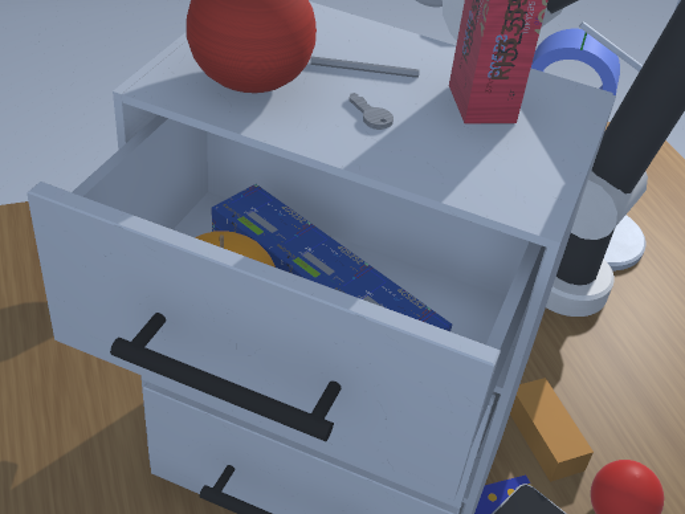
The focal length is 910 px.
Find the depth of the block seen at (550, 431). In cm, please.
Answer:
88.5
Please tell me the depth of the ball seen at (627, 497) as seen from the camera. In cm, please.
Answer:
80.5
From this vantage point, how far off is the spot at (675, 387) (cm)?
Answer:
98.2
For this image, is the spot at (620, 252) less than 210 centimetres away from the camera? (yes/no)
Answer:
yes
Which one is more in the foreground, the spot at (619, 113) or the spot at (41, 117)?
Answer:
spot at (619, 113)
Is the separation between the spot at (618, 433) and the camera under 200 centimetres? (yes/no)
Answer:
yes
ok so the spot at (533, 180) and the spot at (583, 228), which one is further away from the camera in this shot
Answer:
spot at (583, 228)
